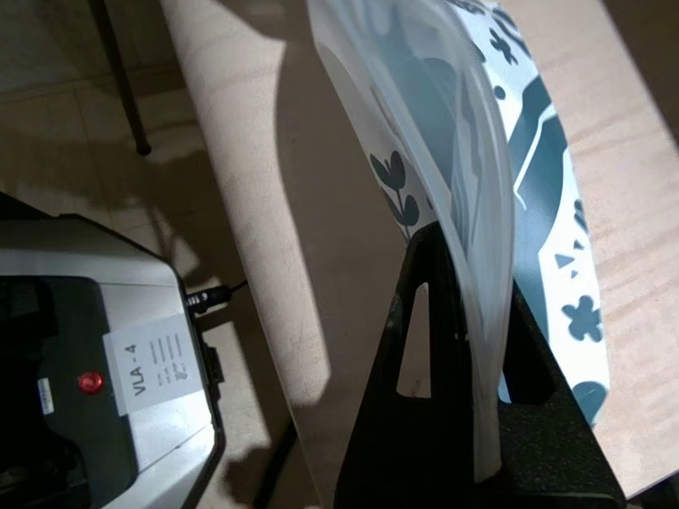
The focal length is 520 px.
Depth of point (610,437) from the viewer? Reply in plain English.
Looking through the camera, point (610,437) is about 7.8 in away.
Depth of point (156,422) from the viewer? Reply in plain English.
Looking through the camera, point (156,422) is about 25.9 in away.
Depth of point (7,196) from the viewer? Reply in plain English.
Looking through the camera, point (7,196) is about 29.5 in away.
